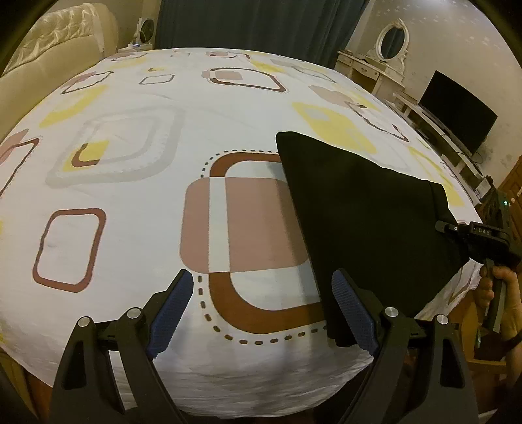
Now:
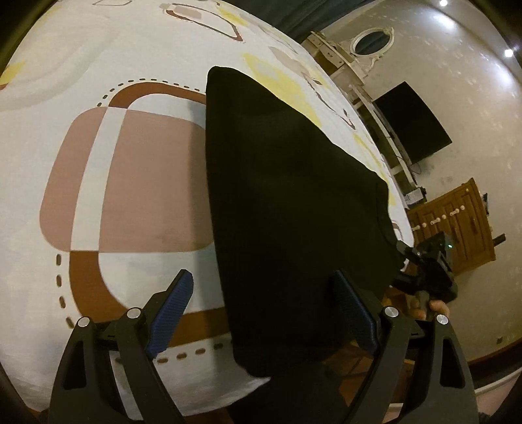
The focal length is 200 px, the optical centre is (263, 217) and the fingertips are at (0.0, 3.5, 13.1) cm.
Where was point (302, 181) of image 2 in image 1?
[364, 208]
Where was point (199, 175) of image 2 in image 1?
[290, 216]
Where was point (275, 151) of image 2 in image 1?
[341, 190]
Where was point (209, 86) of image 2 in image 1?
[280, 150]
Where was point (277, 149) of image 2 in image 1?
[342, 188]
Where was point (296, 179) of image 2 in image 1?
[359, 207]
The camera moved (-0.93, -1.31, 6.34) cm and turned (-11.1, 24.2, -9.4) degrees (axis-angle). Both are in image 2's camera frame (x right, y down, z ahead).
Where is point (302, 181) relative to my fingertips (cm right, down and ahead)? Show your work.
In image 1: (364, 208)
Lens distortion: too large to triangulate
Estimated depth ≈ 16.9 cm
Right of the camera = (x - centre x) * depth / focal length = (302 - 263) * 16.9 / 200 = 3.3 cm
Down from the camera = (y - centre y) * depth / focal length = (181 - 217) * 16.9 / 200 = -3.0 cm
Offset = (right, down, depth) - fingertips = (3.3, -3.0, 16.9) - (0.0, 3.5, 13.1) = (3.3, -6.5, 3.8) cm
Would closing now pinch that exact spot? no
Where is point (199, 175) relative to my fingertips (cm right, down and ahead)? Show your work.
In image 1: (290, 216)
Lens distortion: small
Corrected for the turn = (290, 216) rotated by (11.1, -24.2, 9.4) degrees = (207, 173)
Disparity in x = 207 - 199 = 8 px, too small to triangulate
Estimated depth ≈ 14.7 cm
Right of the camera ≈ -4.9 cm
Down from the camera ≈ -3.2 cm
Offset = (right, down, depth) - fingertips = (-4.9, -3.2, 14.7) - (0.0, 3.5, 13.1) = (-4.9, -6.7, 1.6) cm
Would closing now pinch that exact spot? no
